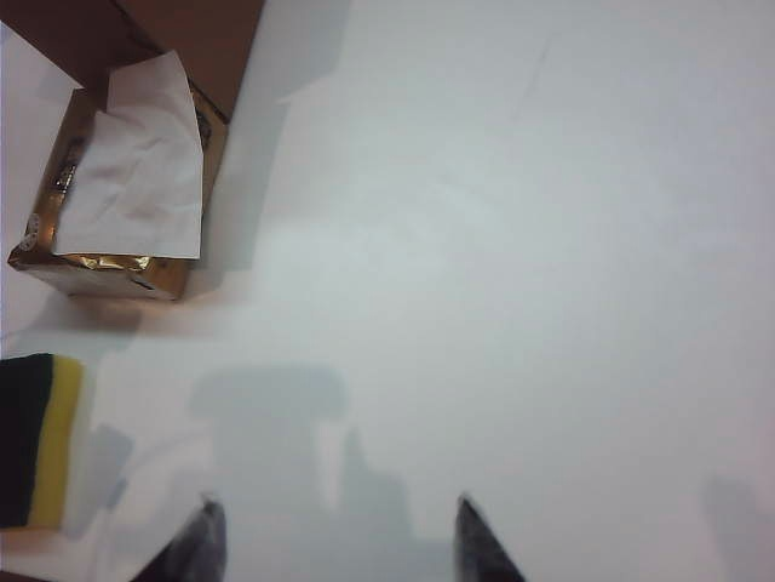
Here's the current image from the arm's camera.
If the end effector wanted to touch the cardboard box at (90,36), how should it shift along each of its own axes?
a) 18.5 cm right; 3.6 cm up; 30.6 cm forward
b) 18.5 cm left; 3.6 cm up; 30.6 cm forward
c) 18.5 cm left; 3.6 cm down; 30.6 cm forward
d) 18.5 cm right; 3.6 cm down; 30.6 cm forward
b)

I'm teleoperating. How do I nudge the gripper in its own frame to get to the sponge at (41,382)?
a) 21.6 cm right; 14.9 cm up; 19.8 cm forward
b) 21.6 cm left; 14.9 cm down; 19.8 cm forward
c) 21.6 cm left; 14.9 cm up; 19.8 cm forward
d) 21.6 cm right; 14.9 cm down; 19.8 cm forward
b)

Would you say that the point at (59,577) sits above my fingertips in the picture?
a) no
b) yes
a)

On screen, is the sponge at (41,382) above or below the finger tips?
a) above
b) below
a)

